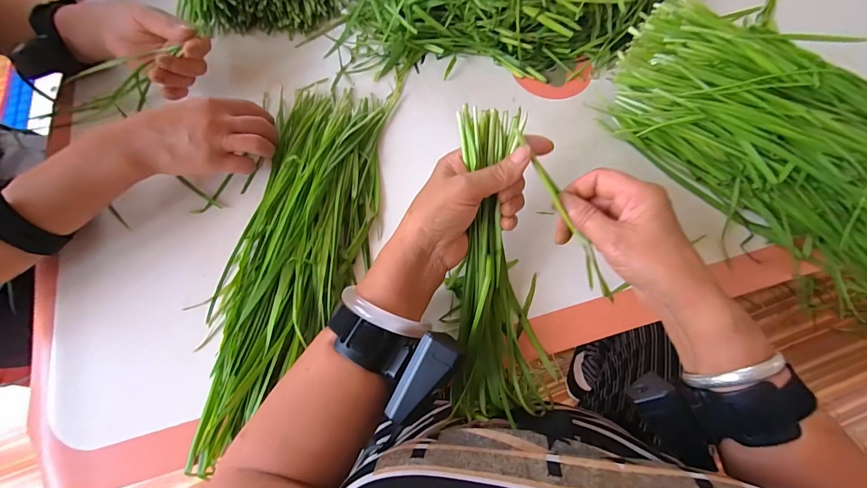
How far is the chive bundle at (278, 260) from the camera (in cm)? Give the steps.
Opposite edges: (343, 89), (205, 478)
Physical span: about 39.8 cm
Apparent span = sqrt((343 - 205)^2 + (478 - 89)^2) = 413 px
Focal length: about 380 px
Depth = focal length * physical span / apparent span = 380 * 39.8 / 413 = 36.6 cm
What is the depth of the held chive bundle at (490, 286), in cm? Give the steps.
Opposite edges: (490, 109), (504, 418)
Physical span: about 26.3 cm
Apparent span = sqrt((504 - 490)^2 + (418 - 109)^2) = 309 px
Depth = focal length * physical span / apparent span = 380 * 26.3 / 309 = 32.3 cm
